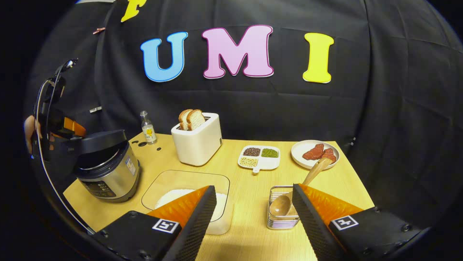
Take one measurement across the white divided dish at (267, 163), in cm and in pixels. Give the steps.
True span: about 16.8 cm
Opposite edges: (237, 159), (280, 159)
Span in pixels = 280 - 237 = 43 px
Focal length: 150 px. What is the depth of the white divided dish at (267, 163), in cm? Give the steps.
Distance = focal length * true span / span in pixels = 150 * 16.8 / 43 = 58.6 cm
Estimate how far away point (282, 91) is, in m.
0.786
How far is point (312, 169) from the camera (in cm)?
26.9
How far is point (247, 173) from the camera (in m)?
0.514
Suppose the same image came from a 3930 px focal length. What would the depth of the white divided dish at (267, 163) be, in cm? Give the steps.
Distance = focal length * true span / span in pixels = 3930 * 16.8 / 43 = 1535.4 cm
